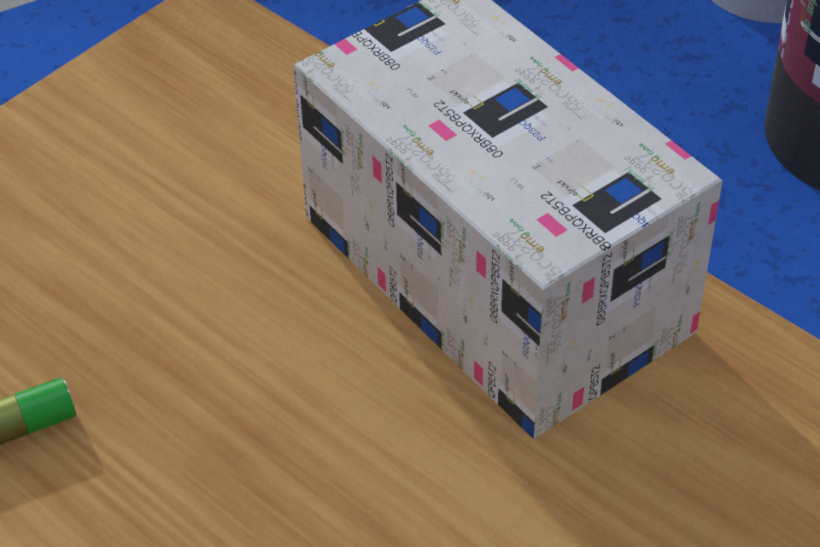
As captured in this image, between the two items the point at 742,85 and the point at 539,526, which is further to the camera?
the point at 742,85

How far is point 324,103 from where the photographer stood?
575 mm

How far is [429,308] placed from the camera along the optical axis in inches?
22.99

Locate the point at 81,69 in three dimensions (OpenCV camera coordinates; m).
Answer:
(-0.134, -0.083, 0.695)

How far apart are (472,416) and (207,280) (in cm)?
11.3

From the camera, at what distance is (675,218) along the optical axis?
53.6 centimetres

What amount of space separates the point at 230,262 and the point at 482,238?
130mm

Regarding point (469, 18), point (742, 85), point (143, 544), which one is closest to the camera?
point (143, 544)

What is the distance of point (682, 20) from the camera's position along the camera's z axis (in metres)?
0.71

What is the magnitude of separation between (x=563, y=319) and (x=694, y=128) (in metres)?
0.17

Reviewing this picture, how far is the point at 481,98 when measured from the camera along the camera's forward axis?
566mm

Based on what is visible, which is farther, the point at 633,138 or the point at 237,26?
the point at 237,26

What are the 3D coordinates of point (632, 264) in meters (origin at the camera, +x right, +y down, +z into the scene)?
(0.070, -0.003, 0.536)

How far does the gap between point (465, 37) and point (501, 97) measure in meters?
0.03

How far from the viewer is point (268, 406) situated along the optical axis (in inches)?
22.74

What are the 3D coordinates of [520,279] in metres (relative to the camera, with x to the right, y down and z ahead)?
(0.034, 0.002, 0.519)

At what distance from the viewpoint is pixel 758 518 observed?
544 mm

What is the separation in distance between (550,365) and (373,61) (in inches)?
4.79

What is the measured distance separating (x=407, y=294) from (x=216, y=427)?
0.265 ft

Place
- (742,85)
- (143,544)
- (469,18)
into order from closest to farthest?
(143,544)
(469,18)
(742,85)

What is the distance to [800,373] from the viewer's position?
0.58 metres

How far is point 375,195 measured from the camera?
22.67 inches
